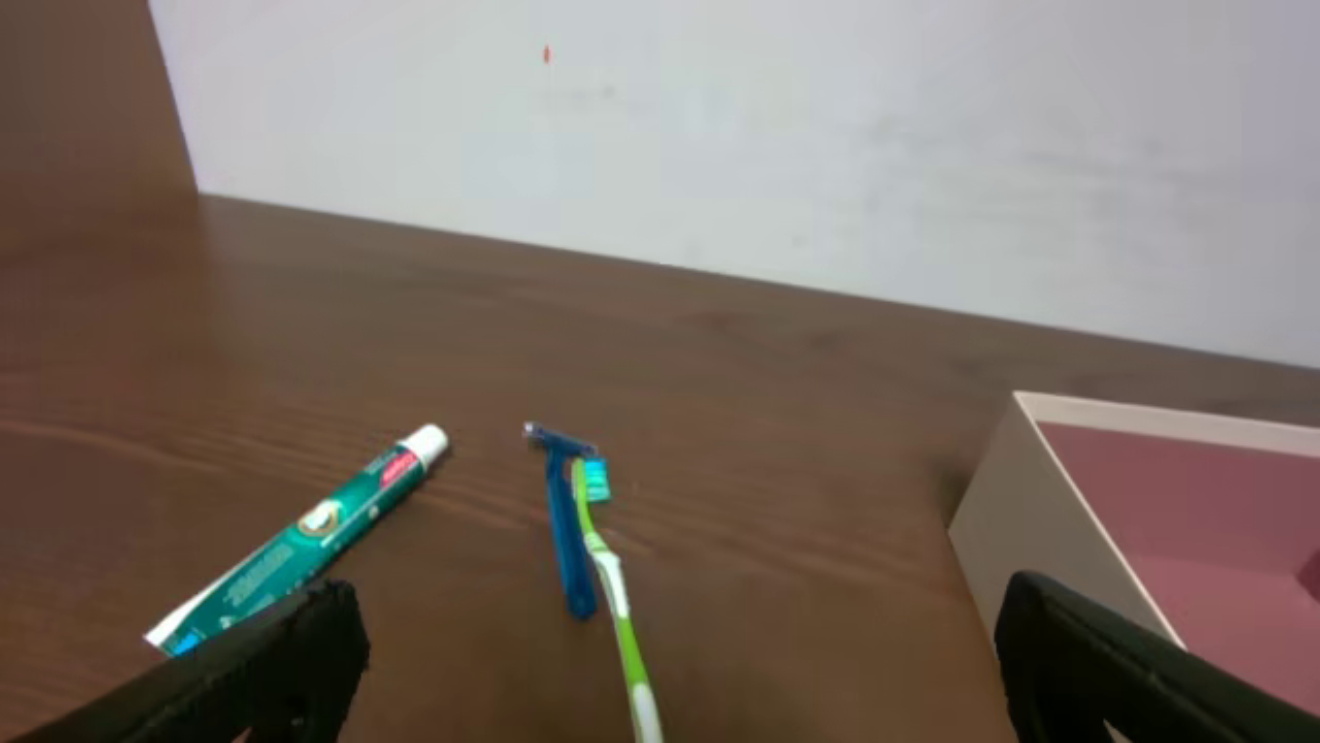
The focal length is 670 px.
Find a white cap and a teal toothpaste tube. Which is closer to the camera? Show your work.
White cap: at (427, 442), depth ≈ 34.6 cm
Teal toothpaste tube: at (291, 558), depth ≈ 28.2 cm
Comparison: 28.2 < 34.6
Closer to the camera: teal toothpaste tube
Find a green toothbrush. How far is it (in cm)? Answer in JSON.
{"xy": [607, 560], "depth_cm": 30.6}
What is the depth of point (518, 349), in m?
0.472
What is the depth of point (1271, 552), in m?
0.346
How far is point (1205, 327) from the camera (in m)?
0.576
